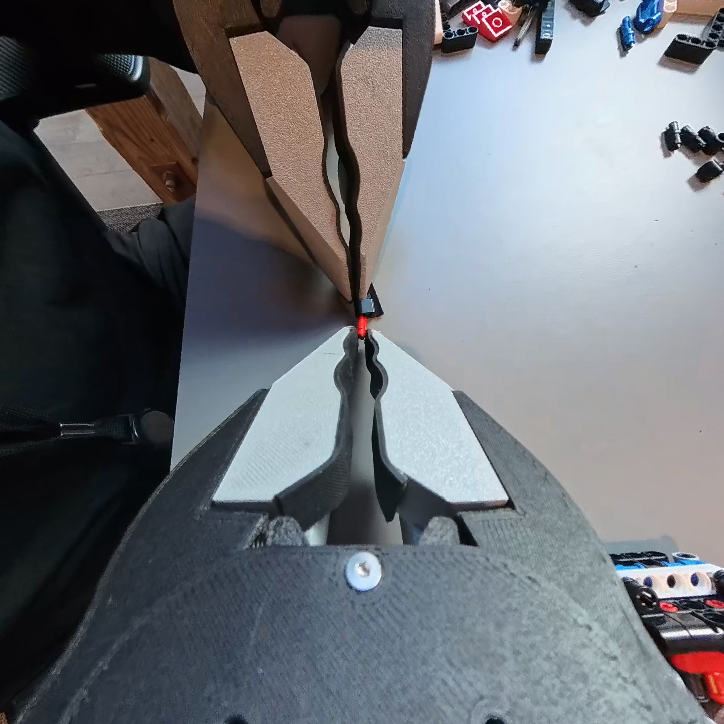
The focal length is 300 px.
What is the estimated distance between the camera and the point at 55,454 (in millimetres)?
155

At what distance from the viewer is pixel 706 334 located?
0.147m

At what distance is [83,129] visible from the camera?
4.059 feet

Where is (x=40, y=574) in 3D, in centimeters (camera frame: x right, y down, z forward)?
(-16.6, 11.0, 15.6)

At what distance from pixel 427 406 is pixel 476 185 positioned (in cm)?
15.5

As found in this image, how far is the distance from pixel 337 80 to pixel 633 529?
0.707 feet

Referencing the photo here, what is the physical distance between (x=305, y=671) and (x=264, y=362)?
0.134 metres

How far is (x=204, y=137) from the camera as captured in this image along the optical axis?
204 millimetres

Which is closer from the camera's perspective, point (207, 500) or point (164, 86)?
point (207, 500)

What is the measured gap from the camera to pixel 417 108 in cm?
12.4

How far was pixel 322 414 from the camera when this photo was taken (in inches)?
3.41

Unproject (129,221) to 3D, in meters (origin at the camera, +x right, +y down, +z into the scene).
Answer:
(-0.823, -0.498, 1.074)

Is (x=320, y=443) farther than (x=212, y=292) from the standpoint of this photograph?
No

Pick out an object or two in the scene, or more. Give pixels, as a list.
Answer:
- thin red axle (362, 324)

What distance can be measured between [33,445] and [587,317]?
0.276 m

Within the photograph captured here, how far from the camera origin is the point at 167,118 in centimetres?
74.9

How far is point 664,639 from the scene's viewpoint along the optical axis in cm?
9.0

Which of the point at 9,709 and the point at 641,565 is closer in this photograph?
the point at 641,565
